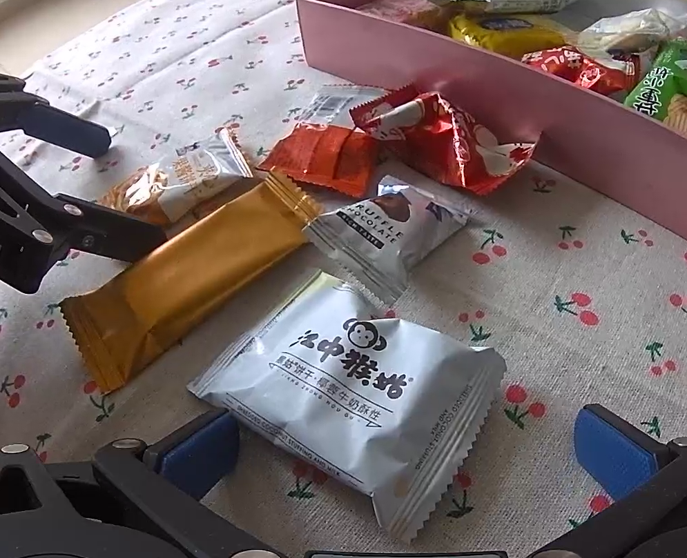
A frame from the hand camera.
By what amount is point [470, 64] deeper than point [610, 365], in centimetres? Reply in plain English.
From the camera, point [470, 64] is more distant than point [610, 365] by 5.8 centimeters.
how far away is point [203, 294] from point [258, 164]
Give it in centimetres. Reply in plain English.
The distance separating point [258, 164] and point [203, 294] is roughly 8.0 centimeters.
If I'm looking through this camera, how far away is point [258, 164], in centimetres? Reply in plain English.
The range from the camera to point [258, 164] is 22.9 centimeters.
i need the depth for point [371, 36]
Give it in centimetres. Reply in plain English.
By my estimate, point [371, 36] is 23.8 centimeters from the camera.
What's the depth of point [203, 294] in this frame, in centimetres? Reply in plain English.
The depth at point [203, 294] is 17.5 centimeters.
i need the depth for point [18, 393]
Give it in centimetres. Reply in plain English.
Point [18, 393] lies at roughly 16.6 centimeters from the camera.
